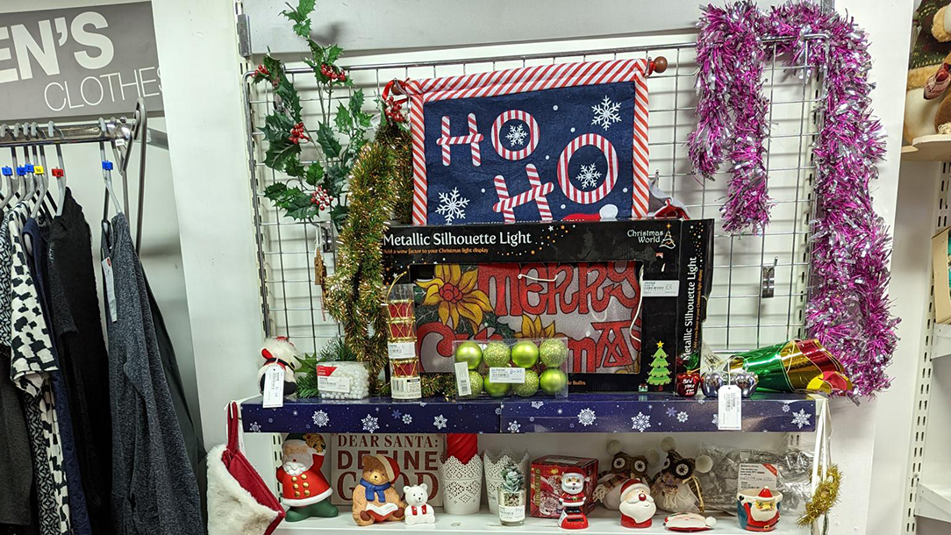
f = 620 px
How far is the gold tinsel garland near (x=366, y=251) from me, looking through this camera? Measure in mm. approx. 1050 mm
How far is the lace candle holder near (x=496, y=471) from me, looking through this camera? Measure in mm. approx. 1136 mm
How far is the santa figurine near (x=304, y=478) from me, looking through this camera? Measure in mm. approx. 1137 mm
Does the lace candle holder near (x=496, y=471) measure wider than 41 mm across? yes
